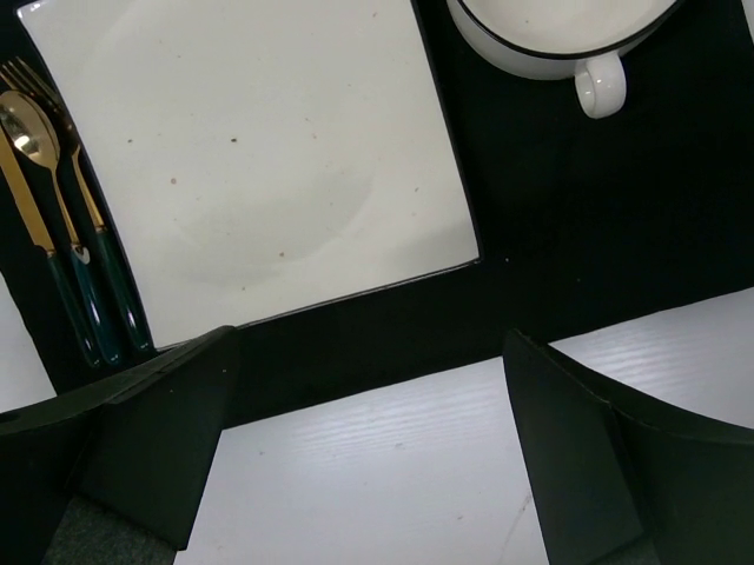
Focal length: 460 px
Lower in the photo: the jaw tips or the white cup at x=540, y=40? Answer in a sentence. In the photo, the jaw tips appear lower than the white cup at x=540, y=40.
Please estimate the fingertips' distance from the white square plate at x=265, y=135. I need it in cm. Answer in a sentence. From the fingertips, the distance to the white square plate at x=265, y=135 comes to 16.2 cm.
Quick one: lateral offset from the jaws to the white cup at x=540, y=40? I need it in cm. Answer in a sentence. The lateral move that lines the hand up with the white cup at x=540, y=40 is 7.9 cm to the right.
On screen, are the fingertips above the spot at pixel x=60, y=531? Yes.
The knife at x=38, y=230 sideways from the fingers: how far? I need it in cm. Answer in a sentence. The left-right offset of the knife at x=38, y=230 with respect to the end effector is 23.2 cm to the left.
